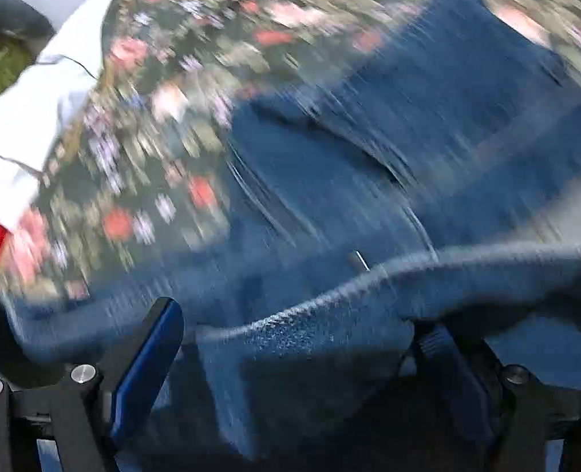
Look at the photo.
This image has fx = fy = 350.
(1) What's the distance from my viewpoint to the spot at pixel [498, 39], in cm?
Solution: about 13.1 cm
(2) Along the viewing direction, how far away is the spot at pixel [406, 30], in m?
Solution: about 0.156 m
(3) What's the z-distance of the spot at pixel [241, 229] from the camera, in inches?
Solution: about 7.2 in
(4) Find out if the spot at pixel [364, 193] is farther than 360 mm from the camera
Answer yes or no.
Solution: no
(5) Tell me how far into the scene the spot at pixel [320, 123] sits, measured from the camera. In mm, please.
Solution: about 186 mm
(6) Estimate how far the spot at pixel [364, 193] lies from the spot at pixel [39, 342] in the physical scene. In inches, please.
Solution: about 8.6 in
